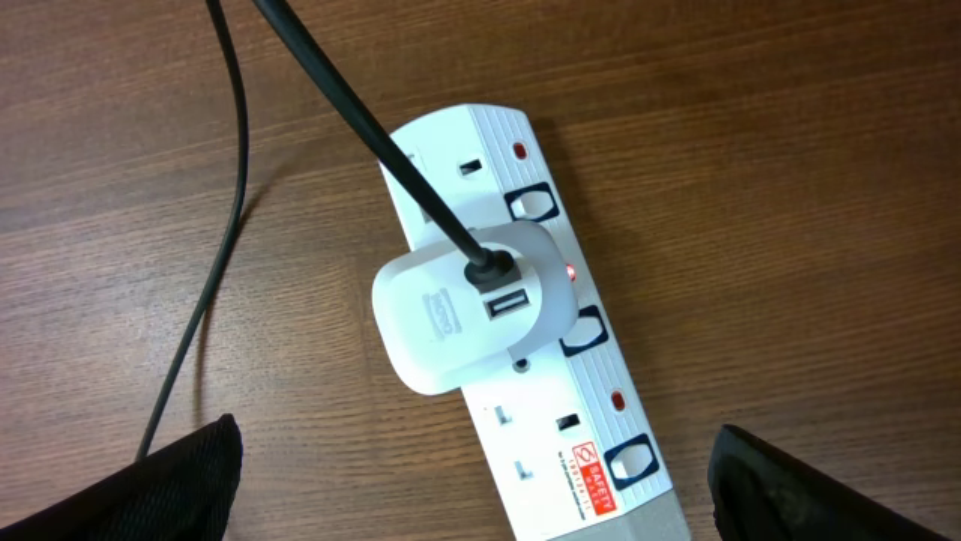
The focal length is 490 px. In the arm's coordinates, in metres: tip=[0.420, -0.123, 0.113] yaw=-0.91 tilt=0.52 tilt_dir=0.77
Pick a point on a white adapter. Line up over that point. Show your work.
White adapter: at (451, 316)
Spot straight below the gripper: (492, 379)
Offset right in the image ≈ -0.014 m
Offset up in the image ≈ 0.025 m
Image right, in the arm's axes = (cos(yaw), sin(yaw)) = (cos(-0.91), sin(-0.91)) = (0.614, -0.790)
Image up, in the arm's axes = (-sin(yaw), cos(yaw)) = (0.790, 0.614)
Move = offset right · image right + offset up · image up = -0.014 · (0.614, -0.790) + 0.025 · (0.790, 0.614) = (0.011, 0.026) m
Target = tip + move = (0.420, -0.123) + (0.011, 0.026) = (0.431, -0.097) m
Distance to move = √(0.011² + 0.026²) = 0.028 m
Lined up to begin with (within 0.02 m)? 0.028 ≥ 0.02, so no
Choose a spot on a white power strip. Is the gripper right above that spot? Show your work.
White power strip: at (548, 423)
Spot straight below the gripper: (492, 379)
Offset right in the image ≈ 0.021 m
Offset up in the image ≈ -0.017 m
Image right, in the arm's axes = (cos(yaw), sin(yaw)) = (cos(-0.91), sin(-0.91)) = (0.614, -0.790)
Image up, in the arm's axes = (-sin(yaw), cos(yaw)) = (0.790, 0.614)
Move = offset right · image right + offset up · image up = 0.021 · (0.614, -0.790) + (-0.017) · (0.790, 0.614) = (-0.001, -0.027) m
Target = tip + move = (0.420, -0.123) + (-0.001, -0.027) = (0.419, -0.150) m
Distance to move = √((-0.001)² + (-0.027)²) = 0.027 m
Lined up (within 0.02 m)? 0.027 ≥ 0.02, so no
